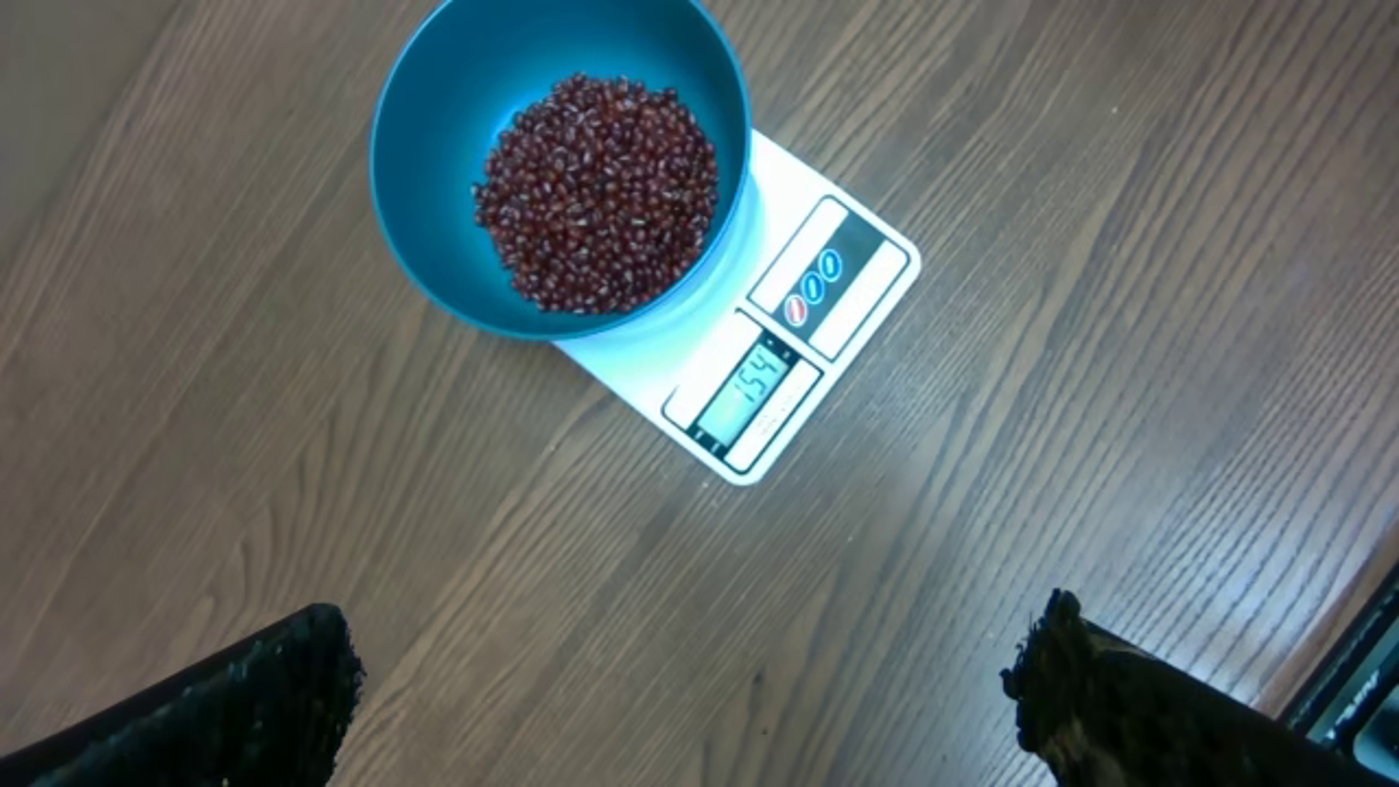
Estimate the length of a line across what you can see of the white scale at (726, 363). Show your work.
Physical size ≈ 15.1 cm
Edges: (652, 420), (838, 188)
Size in the image = √((838 - 652)² + (420 - 188)²) = 297 px
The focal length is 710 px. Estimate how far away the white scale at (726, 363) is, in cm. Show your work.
Depth = focal length · physical size / size in the image = 710 · 15.1 / 297 = 36.1 cm
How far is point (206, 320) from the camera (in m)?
0.432
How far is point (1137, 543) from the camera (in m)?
0.346
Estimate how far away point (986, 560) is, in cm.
35.6
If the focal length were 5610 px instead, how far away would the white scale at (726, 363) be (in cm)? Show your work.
Depth = focal length · physical size / size in the image = 5610 · 15.1 / 297 = 285.2 cm
